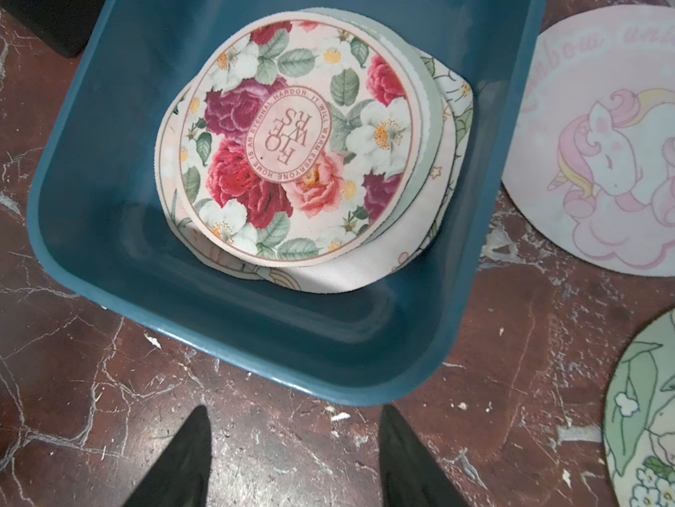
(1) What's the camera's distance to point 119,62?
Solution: 19.9 centimeters
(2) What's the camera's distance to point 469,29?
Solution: 24.9 centimeters
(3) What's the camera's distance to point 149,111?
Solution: 23.5 centimeters
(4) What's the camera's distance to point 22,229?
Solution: 24.2 centimeters
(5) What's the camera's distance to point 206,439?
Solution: 8.8 centimeters
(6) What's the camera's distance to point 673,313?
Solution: 23.6 centimeters
